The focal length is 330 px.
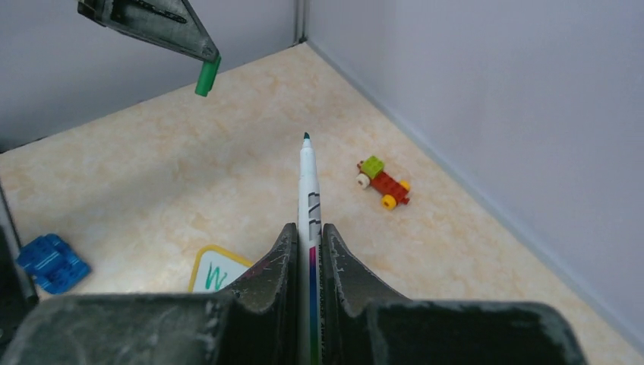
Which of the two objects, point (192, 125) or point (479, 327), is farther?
point (192, 125)

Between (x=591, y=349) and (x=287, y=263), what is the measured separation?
2.169 feet

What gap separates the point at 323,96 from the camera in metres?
0.762

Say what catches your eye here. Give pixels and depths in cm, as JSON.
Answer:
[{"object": "white marker", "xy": [309, 199], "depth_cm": 14.3}]

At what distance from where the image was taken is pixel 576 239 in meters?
0.551

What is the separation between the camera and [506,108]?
540mm

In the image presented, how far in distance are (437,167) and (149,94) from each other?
2.191ft

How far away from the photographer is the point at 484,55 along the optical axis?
52.8 cm

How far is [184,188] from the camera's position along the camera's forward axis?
595 millimetres

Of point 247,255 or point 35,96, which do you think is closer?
point 247,255

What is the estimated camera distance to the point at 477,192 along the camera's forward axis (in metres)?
0.661

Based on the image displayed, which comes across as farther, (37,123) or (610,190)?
(37,123)

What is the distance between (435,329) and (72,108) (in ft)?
2.765

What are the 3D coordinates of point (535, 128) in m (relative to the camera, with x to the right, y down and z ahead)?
(0.341, -0.089, 0.521)

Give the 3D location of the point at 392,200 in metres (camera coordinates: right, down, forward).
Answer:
(0.129, 0.029, 0.603)

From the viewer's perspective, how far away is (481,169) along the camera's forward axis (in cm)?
64.3

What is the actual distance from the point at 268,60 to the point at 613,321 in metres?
0.865

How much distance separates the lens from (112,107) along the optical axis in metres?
0.721
